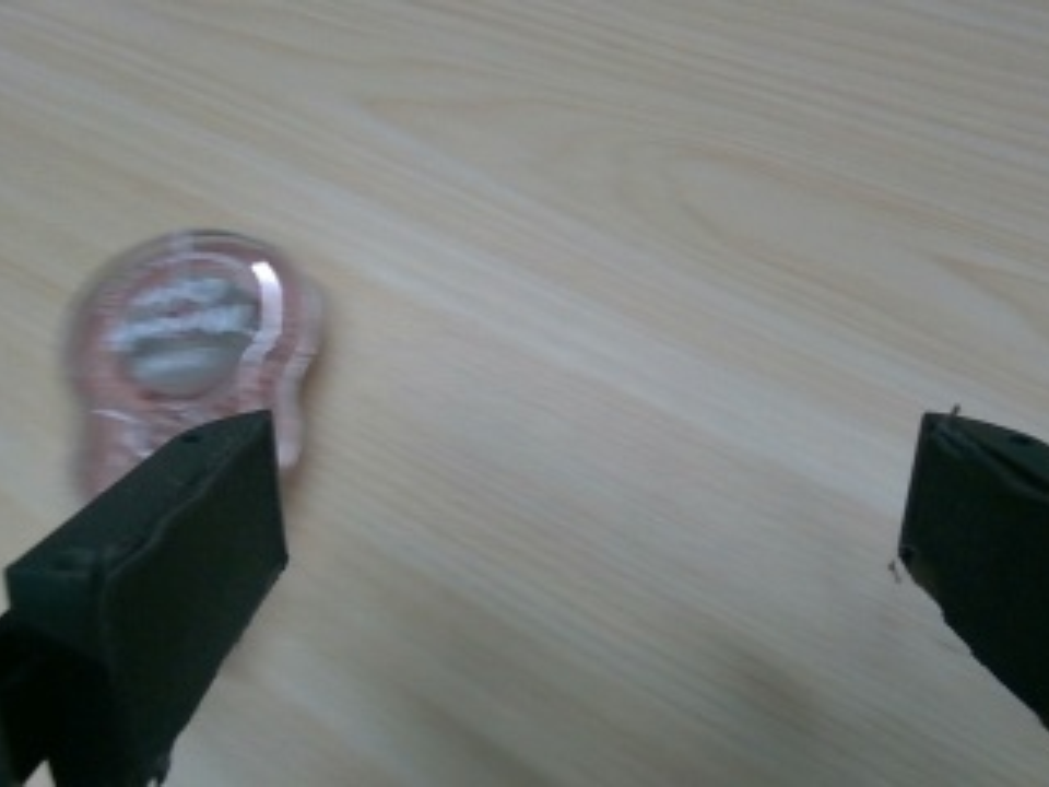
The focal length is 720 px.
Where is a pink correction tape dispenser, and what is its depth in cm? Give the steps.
Location: (195, 322)
Edges: (70, 368), (315, 346)
Apparent span = √((315 − 70)² + (368 − 346)²) = 246 px
True span ≈ 5.5 cm
Depth = focal length × true span ÷ apparent span = 720 × 5.5 ÷ 246 = 16.1 cm
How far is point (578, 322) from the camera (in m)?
0.159
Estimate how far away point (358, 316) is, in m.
0.162
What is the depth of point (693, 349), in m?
0.154
